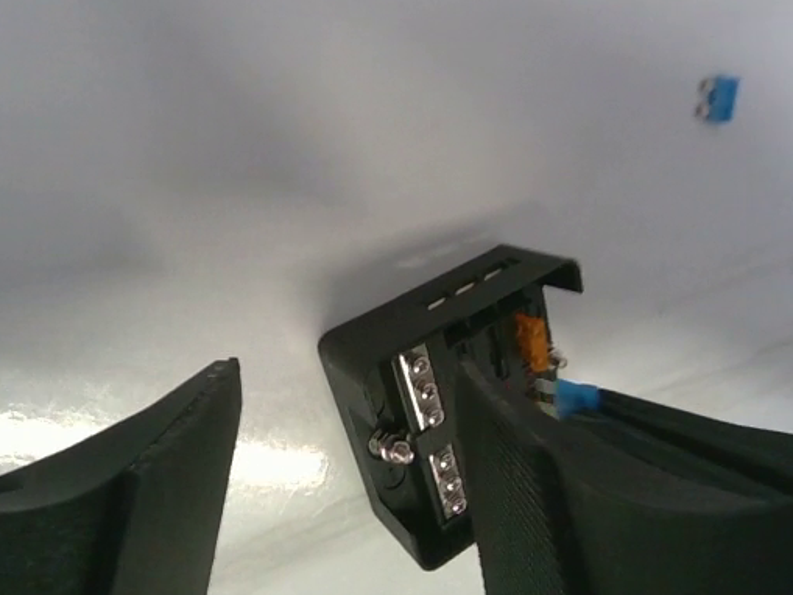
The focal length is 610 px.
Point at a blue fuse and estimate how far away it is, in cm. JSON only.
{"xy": [718, 89], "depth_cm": 26.1}
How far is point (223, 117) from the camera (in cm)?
17.2
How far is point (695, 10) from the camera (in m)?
0.246
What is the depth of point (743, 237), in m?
0.298
